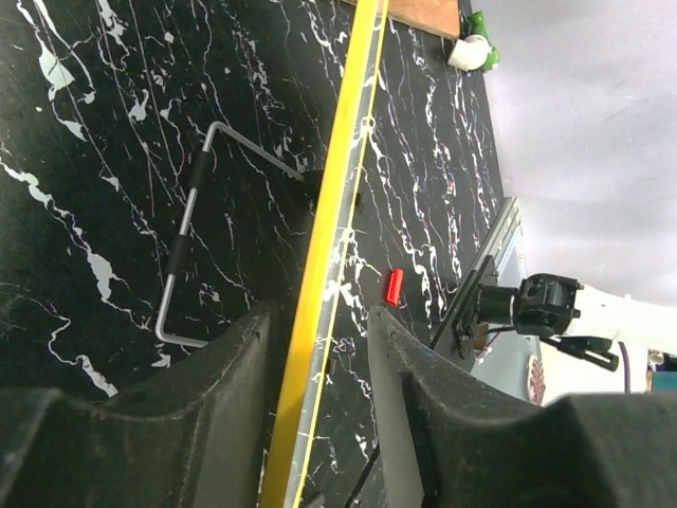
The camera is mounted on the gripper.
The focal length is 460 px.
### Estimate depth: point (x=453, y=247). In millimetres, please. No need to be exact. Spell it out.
six hundred eighty-seven millimetres

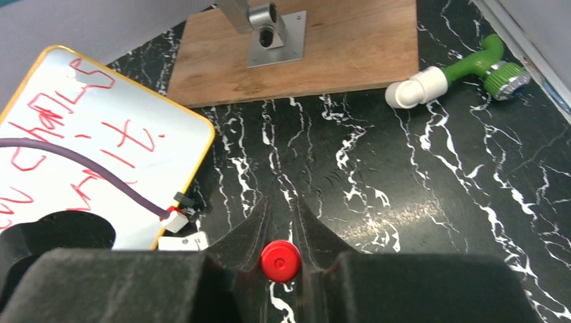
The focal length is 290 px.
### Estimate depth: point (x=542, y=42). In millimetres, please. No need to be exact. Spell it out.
three hundred fifty millimetres

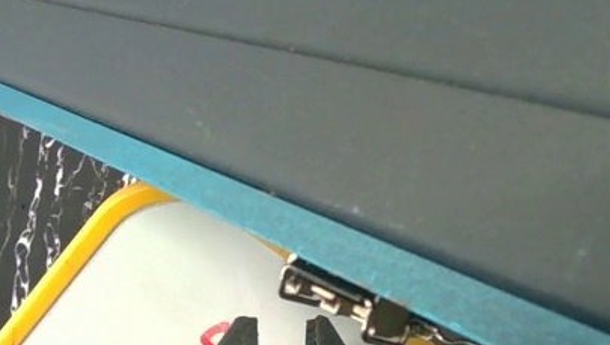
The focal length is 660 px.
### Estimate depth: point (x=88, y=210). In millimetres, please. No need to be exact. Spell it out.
six hundred one millimetres

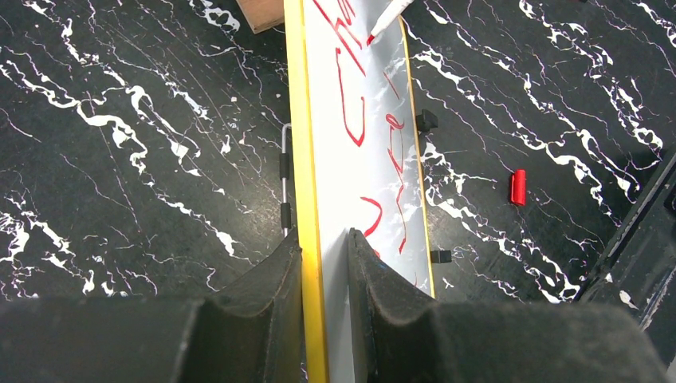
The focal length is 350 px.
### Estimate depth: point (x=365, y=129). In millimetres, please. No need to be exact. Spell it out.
one hundred eighty-seven millimetres

